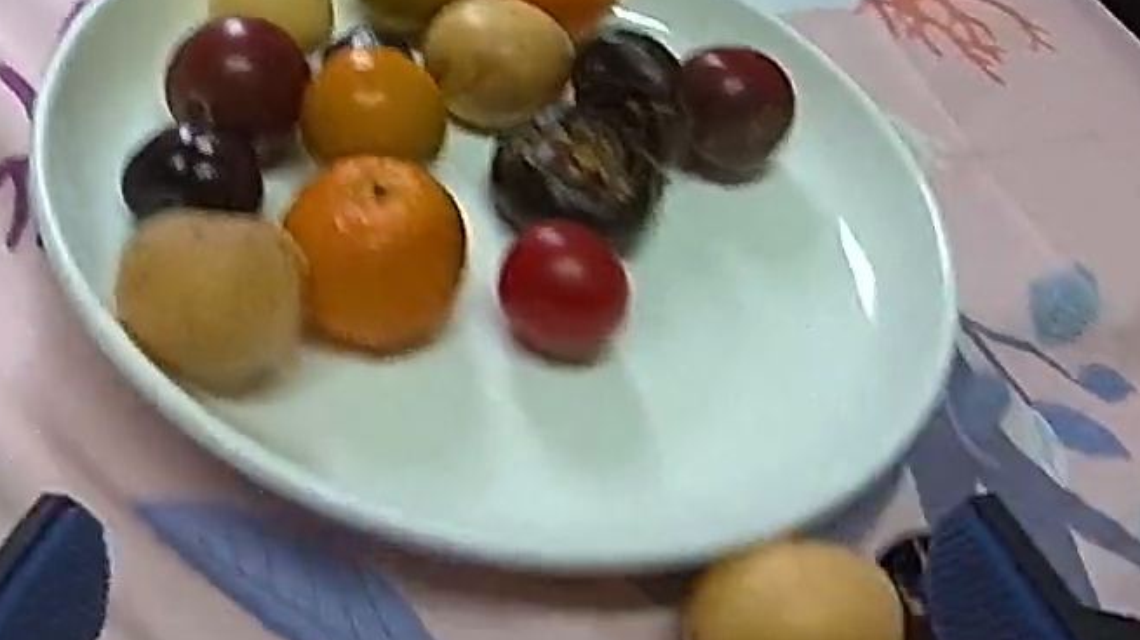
Suppose the image is rotated so its left edge becomes the top edge. Would the tomato at 566,287 be above or below the tan round fruit at 209,287? Below.
In a horizontally mirrored copy of this shot, the tomato at 566,287 sits on which side of the tan round fruit at 209,287, right or left? Left.
